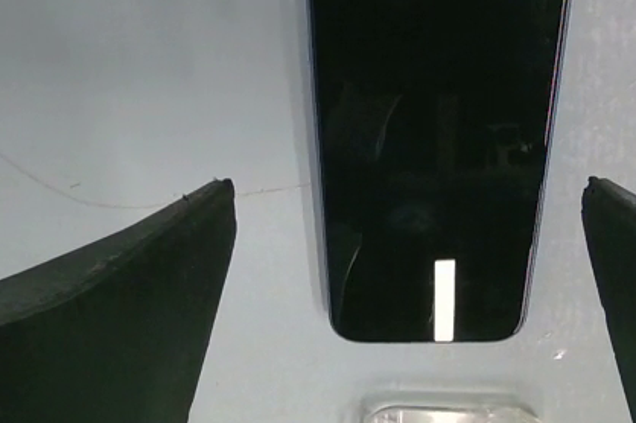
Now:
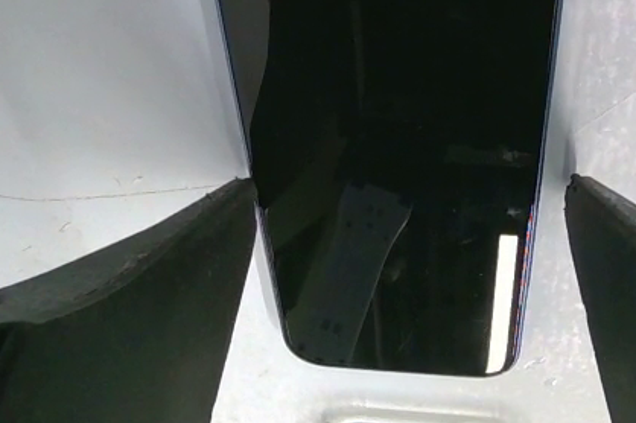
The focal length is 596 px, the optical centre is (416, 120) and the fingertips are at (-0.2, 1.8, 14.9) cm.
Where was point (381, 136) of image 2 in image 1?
[423, 134]
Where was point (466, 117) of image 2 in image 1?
[492, 118]
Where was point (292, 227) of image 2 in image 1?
[346, 216]
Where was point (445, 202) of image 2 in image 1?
[471, 187]
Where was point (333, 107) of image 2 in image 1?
[388, 113]
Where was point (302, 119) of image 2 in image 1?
[362, 125]
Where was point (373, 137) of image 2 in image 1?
[417, 136]
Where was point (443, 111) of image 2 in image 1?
[475, 114]
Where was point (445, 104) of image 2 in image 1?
[476, 108]
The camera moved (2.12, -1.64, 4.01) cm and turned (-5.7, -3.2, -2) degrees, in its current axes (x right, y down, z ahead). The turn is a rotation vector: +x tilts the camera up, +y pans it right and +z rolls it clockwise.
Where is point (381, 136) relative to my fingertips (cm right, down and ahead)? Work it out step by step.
Same point in image 1: (423, 134)
Lens distortion: small
Corrected for the turn = (423, 134) rotated by (5.7, 3.2, 2) degrees = (457, 75)
Disparity in x = 457 - 381 = 76 px
Pixels from centre = 457 - 416 = 41 px
Depth = (focal length * move right - pixels from centre * move ahead) / disparity = (596 * 2.12 - 41 * 4.01) / 76 = (1263.52 - 164.41) / 76 = 1099.11 / 76 = 14.5 cm
Right of the camera = (x - centre x) * depth / focal length = (381 - 416) * 14.5 / 596 = -0.9 cm
Down from the camera = (y - centre y) * depth / focal length = (136 - 120) * 14.5 / 596 = 0.4 cm
Offset = (right, down, depth) - fingertips = (-0.9, 0.4, 14.5) - (-0.2, 1.8, 14.9) = (-0.7, -1.4, -0.4) cm
Is that point where the fingertips would close? maybe
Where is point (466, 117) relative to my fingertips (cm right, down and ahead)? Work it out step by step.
Same point in image 1: (492, 118)
Lens distortion: small
Corrected for the turn = (492, 118) rotated by (5.7, 3.2, 2) degrees = (528, 61)
Disparity in x = 528 - 466 = 62 px
Pixels from centre = 528 - 416 = 112 px
Depth = (focal length * move right - pixels from centre * move ahead) / disparity = (596 * 2.12 - 112 * 4.01) / 62 = (1263.52 - 449.12) / 62 = 814.4 / 62 = 13.1 cm
Right of the camera = (x - centre x) * depth / focal length = (466 - 416) * 13.1 / 596 = 1.1 cm
Down from the camera = (y - centre y) * depth / focal length = (117 - 120) * 13.1 / 596 = -0.1 cm
Offset = (right, down, depth) - fingertips = (1.1, -0.1, 13.1) - (-0.2, 1.8, 14.9) = (1.3, -1.9, -1.8) cm
Is that point where the fingertips would close? no
